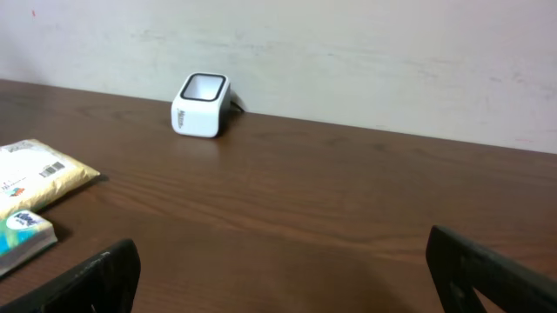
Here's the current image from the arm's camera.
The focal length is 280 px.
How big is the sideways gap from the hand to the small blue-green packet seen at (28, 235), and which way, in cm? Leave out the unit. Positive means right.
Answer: -23.6
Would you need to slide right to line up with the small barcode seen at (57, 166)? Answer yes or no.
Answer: no
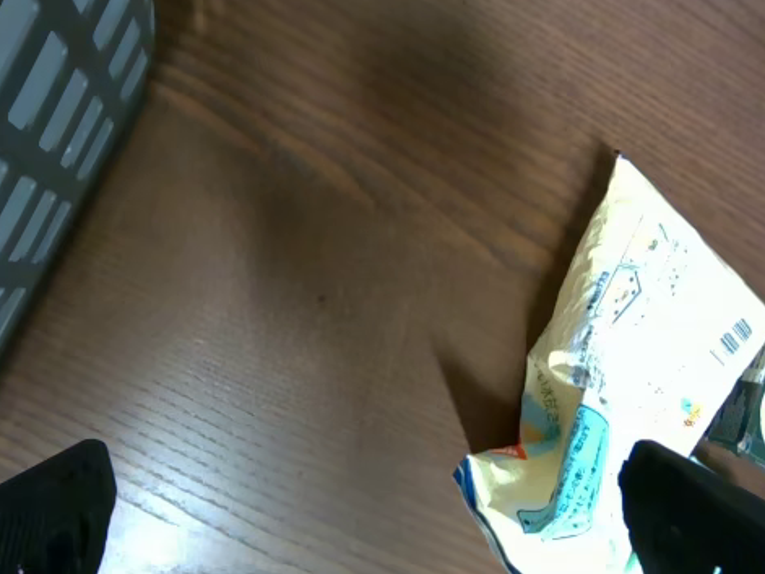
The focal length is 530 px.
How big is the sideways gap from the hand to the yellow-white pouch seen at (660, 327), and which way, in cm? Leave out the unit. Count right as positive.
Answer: 14.2
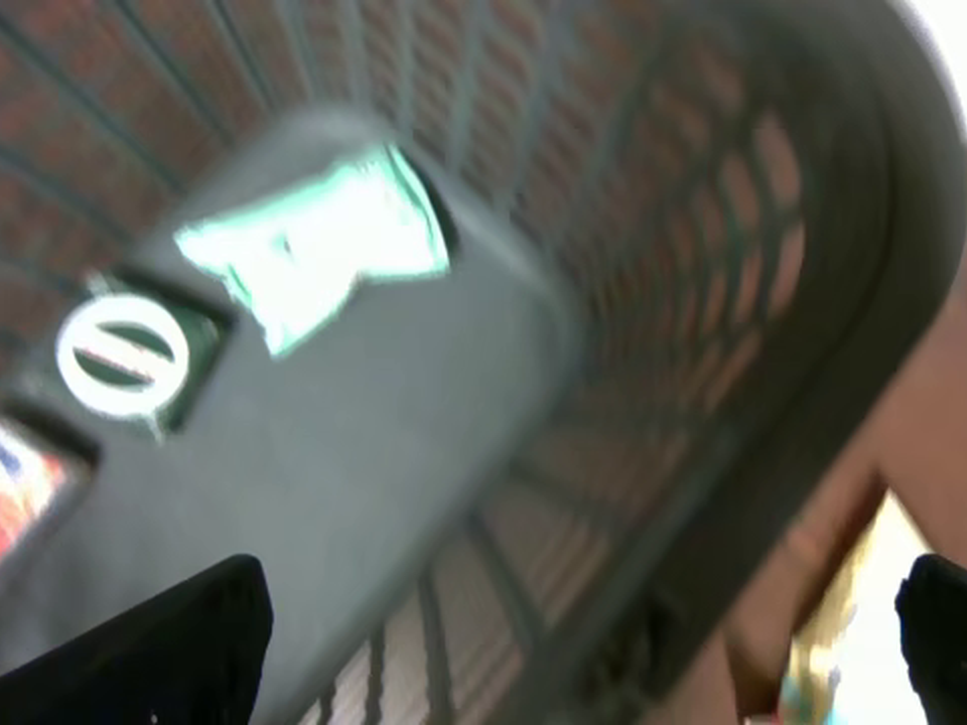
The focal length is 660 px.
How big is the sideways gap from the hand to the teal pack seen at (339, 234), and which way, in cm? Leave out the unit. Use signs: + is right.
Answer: -12.6
